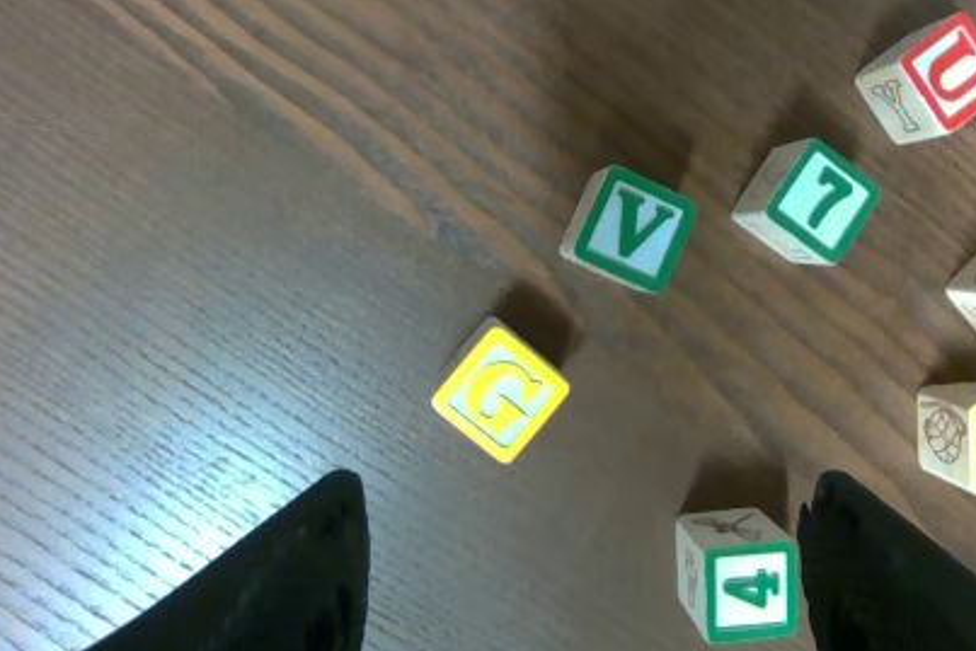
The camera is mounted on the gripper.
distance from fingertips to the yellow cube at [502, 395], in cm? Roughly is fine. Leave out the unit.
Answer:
14
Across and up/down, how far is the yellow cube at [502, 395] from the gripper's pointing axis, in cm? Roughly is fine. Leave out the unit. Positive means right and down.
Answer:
[-2, +7]
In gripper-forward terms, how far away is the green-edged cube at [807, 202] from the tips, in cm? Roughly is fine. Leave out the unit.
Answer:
15
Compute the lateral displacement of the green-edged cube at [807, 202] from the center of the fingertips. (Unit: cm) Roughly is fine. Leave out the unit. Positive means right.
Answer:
+7
